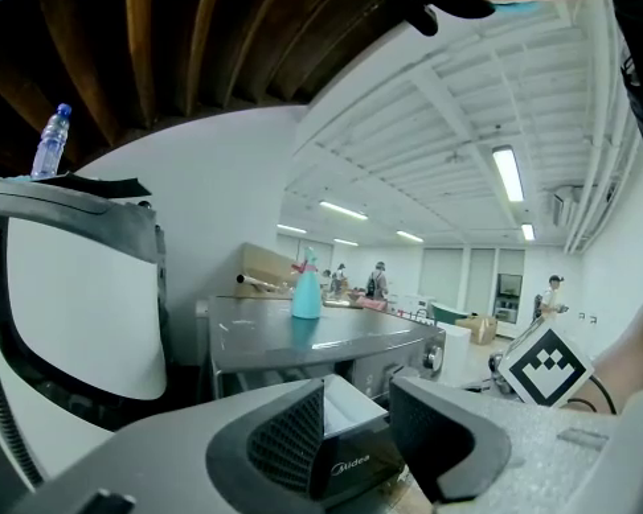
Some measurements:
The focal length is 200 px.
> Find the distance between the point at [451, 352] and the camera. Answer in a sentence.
The range from the camera to the point at [451, 352] is 8 ft.
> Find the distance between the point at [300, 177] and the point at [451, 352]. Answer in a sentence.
The Euclidean distance from the point at [300, 177] to the point at [451, 352] measures 13 ft.
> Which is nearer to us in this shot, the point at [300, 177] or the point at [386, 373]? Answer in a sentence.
Between the point at [300, 177] and the point at [386, 373], the lens is nearest to the point at [386, 373].
